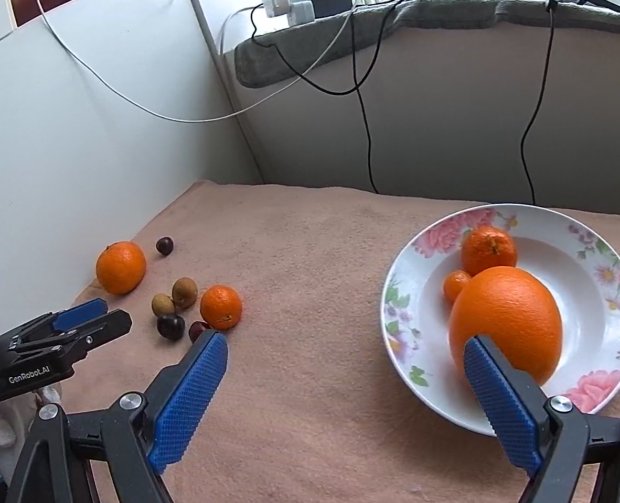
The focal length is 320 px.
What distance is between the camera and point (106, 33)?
0.321 meters

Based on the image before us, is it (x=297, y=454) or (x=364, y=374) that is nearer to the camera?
(x=297, y=454)

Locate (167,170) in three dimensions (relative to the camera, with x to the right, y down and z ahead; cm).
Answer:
(-23.5, -13.1, 48.0)

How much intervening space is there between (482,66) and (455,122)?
8.8cm

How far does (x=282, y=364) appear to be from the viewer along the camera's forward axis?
228mm

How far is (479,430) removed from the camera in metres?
0.122

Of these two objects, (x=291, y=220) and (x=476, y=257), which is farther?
(x=291, y=220)

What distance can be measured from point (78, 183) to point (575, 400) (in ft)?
1.796

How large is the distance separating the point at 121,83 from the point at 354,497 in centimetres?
54.2

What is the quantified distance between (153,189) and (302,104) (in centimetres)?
27.1

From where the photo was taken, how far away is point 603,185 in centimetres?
29.0

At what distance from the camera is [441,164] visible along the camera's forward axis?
41.7 cm

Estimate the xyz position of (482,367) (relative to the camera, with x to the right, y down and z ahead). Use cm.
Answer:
(5.4, 3.8, 8.8)

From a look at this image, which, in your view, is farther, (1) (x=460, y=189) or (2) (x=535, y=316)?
(1) (x=460, y=189)

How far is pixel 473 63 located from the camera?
0.988 feet

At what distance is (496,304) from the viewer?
13.6 centimetres

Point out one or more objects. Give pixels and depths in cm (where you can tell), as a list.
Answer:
- mandarin [488,249]: 19.2 cm
- flowered white plate [598,362]: 12.2 cm
- window ledge [446,11]

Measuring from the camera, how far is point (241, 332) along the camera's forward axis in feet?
0.865
